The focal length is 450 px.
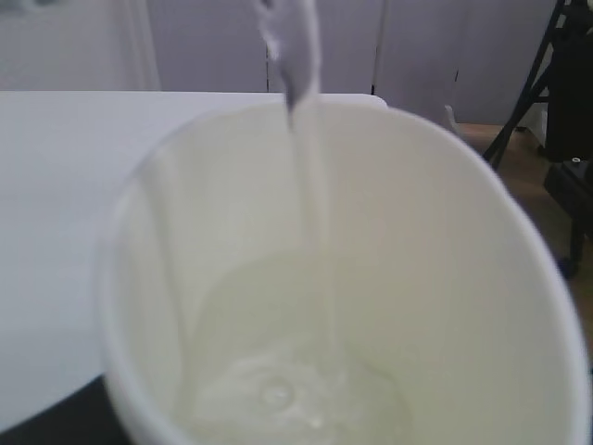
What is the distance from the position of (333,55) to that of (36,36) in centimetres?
91.0

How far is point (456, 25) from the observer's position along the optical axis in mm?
1553

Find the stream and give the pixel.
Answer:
(306, 139)

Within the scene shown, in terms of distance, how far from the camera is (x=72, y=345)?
28.2cm

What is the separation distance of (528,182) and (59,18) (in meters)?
1.546

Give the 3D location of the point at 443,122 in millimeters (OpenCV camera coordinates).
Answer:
(565, -326, 1763)

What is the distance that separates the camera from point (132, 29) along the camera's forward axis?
128.8 cm

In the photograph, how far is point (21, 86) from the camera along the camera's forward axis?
854mm

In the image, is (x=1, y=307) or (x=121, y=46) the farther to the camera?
(x=121, y=46)

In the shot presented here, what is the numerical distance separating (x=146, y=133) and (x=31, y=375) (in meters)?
0.306

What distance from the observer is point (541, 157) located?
181.8cm

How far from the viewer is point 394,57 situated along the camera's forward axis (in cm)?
157.6

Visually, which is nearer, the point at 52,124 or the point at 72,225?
the point at 72,225

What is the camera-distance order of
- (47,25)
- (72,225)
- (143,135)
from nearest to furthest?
(72,225) < (143,135) < (47,25)

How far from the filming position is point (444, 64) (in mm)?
1634

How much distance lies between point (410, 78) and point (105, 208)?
144.4 centimetres

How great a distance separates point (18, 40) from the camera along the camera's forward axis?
0.833 meters

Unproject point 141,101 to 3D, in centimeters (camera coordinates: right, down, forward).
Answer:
(-19.7, -13.4, 58.0)
